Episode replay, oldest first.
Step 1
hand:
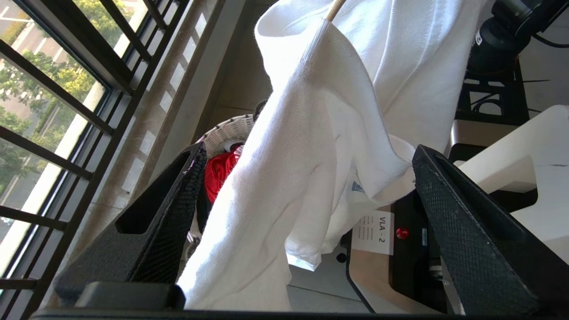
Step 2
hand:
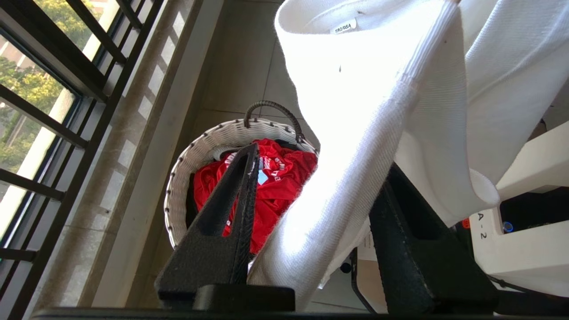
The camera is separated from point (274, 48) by 1248 mm.
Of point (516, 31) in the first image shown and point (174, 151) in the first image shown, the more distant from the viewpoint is point (174, 151) in the first image shown.
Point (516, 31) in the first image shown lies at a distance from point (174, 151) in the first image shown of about 901 mm.
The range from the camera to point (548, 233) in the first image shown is 291 mm.
